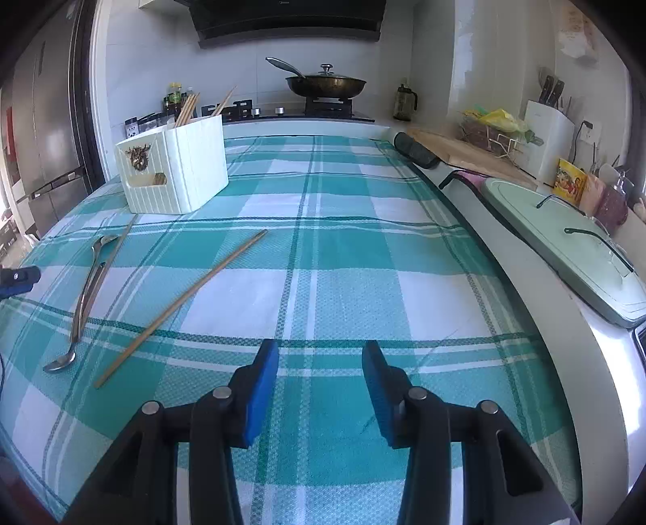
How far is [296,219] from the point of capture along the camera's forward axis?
0.293m

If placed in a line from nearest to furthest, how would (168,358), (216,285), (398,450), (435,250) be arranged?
(398,450) → (168,358) → (216,285) → (435,250)

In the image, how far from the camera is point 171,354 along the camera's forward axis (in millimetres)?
153

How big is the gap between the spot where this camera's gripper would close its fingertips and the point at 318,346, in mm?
39

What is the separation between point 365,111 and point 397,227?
112.3 centimetres

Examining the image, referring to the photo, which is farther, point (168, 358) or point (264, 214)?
point (264, 214)

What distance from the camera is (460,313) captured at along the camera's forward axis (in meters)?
0.188

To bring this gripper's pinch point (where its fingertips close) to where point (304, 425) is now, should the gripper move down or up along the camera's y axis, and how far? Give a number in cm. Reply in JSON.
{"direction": "down", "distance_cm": 4.8}

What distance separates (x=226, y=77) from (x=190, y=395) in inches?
56.31

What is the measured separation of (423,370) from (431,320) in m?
0.048

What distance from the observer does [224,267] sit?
0.225 metres

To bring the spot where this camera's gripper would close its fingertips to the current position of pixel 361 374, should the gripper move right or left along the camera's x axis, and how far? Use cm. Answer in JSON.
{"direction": "right", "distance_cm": 2.6}

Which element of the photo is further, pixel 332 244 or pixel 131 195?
pixel 131 195

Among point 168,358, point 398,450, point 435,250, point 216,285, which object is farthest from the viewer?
point 435,250

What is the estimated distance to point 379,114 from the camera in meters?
1.056

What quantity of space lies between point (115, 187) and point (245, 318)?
0.582 m

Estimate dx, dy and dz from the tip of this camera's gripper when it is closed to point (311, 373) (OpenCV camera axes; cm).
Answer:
(-0.6, 2.4, 2.3)

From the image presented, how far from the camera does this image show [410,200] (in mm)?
348

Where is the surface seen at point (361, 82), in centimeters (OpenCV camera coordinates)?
(16.4, -75.6, 72.0)

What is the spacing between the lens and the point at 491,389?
0.436 ft

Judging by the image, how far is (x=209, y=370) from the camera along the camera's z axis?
0.148 metres

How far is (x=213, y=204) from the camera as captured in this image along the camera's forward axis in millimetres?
325

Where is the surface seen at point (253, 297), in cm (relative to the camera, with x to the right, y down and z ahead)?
(-5.4, 1.5, 19.9)

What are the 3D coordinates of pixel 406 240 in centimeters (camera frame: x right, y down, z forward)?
(9.9, -4.4, 26.7)

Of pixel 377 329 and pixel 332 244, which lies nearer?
pixel 377 329

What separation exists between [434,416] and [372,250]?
201 millimetres

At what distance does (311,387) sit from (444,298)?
14.0 centimetres
